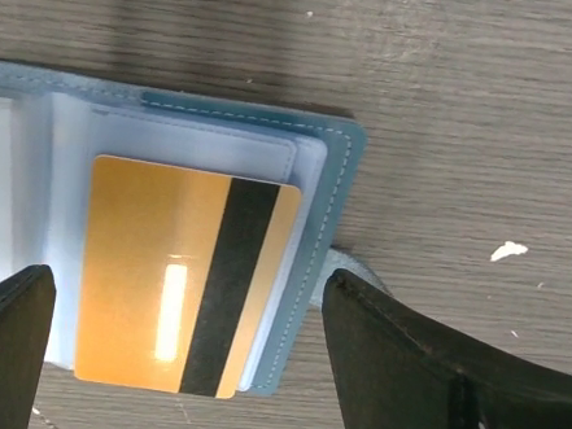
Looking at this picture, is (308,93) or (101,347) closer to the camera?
(308,93)

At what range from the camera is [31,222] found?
144mm

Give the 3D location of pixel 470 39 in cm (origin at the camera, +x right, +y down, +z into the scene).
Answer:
(4.4, -4.2, 14.3)

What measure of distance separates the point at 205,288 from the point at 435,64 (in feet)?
0.278

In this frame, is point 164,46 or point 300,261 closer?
point 164,46

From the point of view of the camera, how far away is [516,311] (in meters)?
0.198

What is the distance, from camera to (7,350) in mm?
107

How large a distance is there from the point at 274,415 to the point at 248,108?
5.03 inches

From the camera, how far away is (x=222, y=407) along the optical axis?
210mm

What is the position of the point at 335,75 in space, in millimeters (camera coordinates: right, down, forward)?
(12, -34, 143)

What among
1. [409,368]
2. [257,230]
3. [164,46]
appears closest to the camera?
[409,368]

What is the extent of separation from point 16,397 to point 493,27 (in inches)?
5.47

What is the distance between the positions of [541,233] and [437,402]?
4.39 inches

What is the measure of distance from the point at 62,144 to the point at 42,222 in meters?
0.025

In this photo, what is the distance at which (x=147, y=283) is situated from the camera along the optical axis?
0.157 m

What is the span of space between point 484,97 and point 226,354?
0.104 metres

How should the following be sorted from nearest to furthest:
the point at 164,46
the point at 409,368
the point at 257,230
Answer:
the point at 409,368, the point at 164,46, the point at 257,230

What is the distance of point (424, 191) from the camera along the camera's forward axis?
0.546 feet

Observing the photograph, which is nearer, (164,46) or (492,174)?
(164,46)

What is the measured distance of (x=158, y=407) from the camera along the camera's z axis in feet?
0.677

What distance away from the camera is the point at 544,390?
2.93 inches

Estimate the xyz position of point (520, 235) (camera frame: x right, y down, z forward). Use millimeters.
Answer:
(69, 6, 180)

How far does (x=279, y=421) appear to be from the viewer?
0.716 ft
